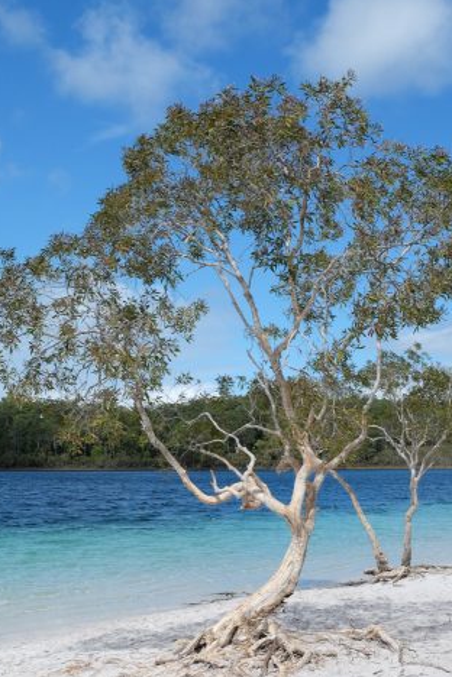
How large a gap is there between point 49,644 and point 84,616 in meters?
4.08

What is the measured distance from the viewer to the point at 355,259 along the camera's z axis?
14.6 m

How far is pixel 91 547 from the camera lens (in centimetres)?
3687

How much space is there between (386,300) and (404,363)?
46.6 feet

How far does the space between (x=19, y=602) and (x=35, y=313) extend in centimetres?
1124

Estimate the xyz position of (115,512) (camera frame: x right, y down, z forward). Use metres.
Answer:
(-8.21, 12.91, 59.60)

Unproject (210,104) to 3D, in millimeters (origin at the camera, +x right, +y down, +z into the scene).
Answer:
(-274, -4118, 14282)

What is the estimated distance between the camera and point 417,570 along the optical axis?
27.7m

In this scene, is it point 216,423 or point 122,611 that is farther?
point 122,611

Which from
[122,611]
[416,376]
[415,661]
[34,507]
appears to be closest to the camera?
[415,661]

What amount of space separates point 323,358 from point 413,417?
15389 mm

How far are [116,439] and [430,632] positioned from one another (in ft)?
23.6

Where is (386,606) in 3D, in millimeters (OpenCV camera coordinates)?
(3900, 6576, 20193)

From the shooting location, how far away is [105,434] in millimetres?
14878

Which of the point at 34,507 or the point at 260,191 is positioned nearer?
the point at 260,191

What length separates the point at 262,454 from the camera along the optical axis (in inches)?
588

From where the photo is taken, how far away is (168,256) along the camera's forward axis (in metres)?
14.9

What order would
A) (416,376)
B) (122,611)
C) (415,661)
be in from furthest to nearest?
(416,376), (122,611), (415,661)

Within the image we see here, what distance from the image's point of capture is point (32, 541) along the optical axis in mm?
39143

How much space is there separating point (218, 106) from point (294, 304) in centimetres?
377

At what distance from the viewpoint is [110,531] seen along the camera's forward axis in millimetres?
45124

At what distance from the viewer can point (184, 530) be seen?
1868 inches

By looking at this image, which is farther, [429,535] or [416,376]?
[429,535]
